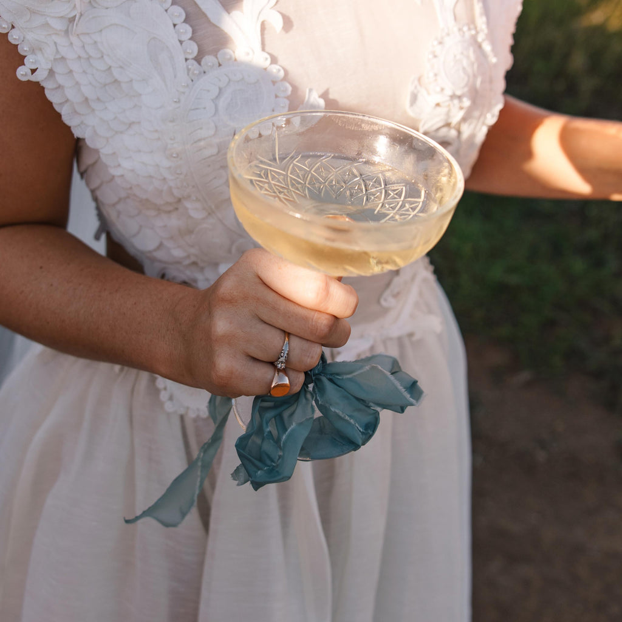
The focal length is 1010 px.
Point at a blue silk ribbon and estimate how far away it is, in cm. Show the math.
Location: (296, 429)
Edge pixels: (125, 520), (406, 373)
Apparent size = √((406 − 125)² + (520 − 373)²) = 317 px
Physical size ≈ 15.1 cm
Distance from the camera = focal length × physical size / apparent size = 1010 × 15.1 / 317 = 48.1 cm
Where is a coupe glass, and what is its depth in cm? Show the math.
Location: (342, 189)
Edge pixels: (230, 175), (454, 207)
Apparent size = √((454 − 230)² + (207 − 175)²) = 226 px
Physical size ≈ 10.2 cm
Distance from the camera = focal length × physical size / apparent size = 1010 × 10.2 / 226 = 45.6 cm
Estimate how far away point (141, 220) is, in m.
0.534
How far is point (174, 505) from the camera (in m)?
0.523
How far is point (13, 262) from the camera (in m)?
0.508
